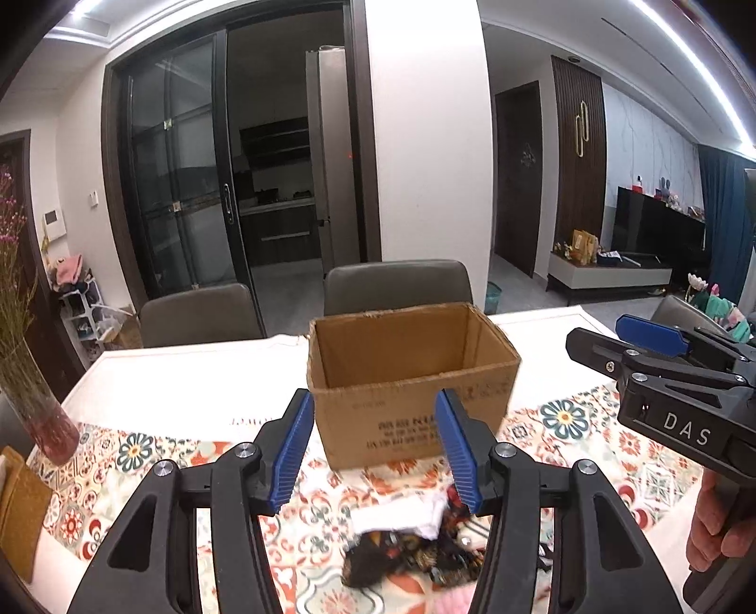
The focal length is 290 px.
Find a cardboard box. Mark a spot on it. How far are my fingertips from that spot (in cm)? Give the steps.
Where the fingertips would meet: pixel (374, 396), depth ≈ 13.1 cm
Cardboard box: pixel (379, 370), depth ≈ 43.7 cm
Forward = object depth - fingertip depth = 43.7 - 13.1 = 30.6 cm
Right of the fingertips ≈ 0.7 cm
Down from the fingertips ≈ 3.9 cm
Distance = √(forward² + right² + down²) = √(30.6² + 0.7² + 3.9²) = 30.9 cm
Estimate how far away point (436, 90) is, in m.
1.012
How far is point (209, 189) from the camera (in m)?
1.228
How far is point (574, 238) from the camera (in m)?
2.037
